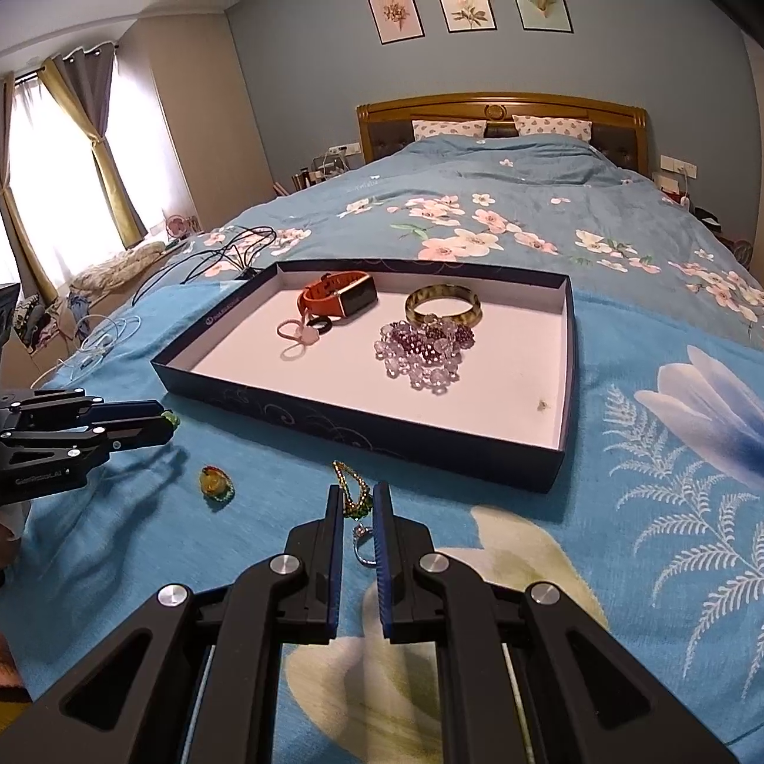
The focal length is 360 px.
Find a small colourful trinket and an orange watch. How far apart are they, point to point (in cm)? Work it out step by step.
Small colourful trinket: pixel (217, 486), depth ~ 18.8 cm
Orange watch: pixel (338, 295), depth ~ 28.9 cm
Offset across the image ~ 15.0 cm
Depth offset = 28.9 - 18.8 = 10.1 cm
Total distance = sqrt(offset across the image**2 + depth offset**2) = sqrt(15.0**2 + 10.1**2) = 18.1 cm
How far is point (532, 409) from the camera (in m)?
0.192
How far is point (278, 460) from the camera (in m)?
0.204
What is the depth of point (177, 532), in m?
0.179
